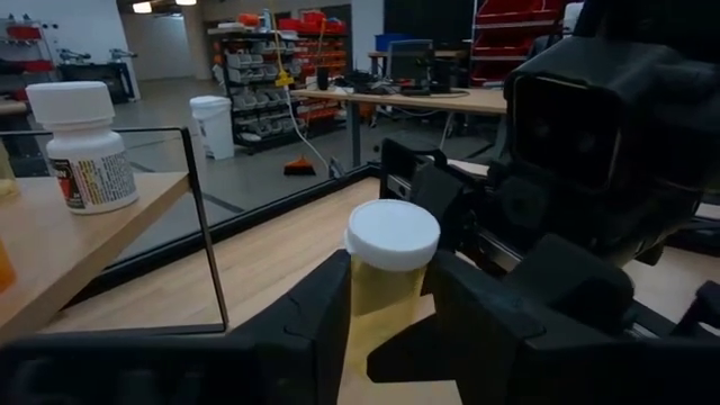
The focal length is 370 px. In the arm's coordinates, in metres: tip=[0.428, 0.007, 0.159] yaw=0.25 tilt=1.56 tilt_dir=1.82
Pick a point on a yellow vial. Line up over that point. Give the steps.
Yellow vial: at (394, 230)
Going straight down, the gripper lands at: (395, 269)
Error right in the image ~ -0.002 m
Error up in the image ~ -0.004 m
Image right, in the arm's axes = (cos(yaw), sin(yaw)) = (cos(0.25), sin(0.25)) = (0.969, 0.247)
Image up, in the arm's axes = (-sin(yaw), cos(yaw)) = (-0.247, 0.969)
Move = error right * image right + error up * image up = -0.002 * (0.969, 0.247) + (-0.004) * (-0.247, 0.969) = (-0.001, -0.004) m
Goal = tip + move = (0.428, 0.007) + (-0.001, -0.004) = (0.427, 0.003) m
Length of the move = sqrt((-0.001)**2 + (-0.004)**2) = 0.004 m
Lined up to begin with (within 0.02 m)? 0.004 < 0.02, so yes
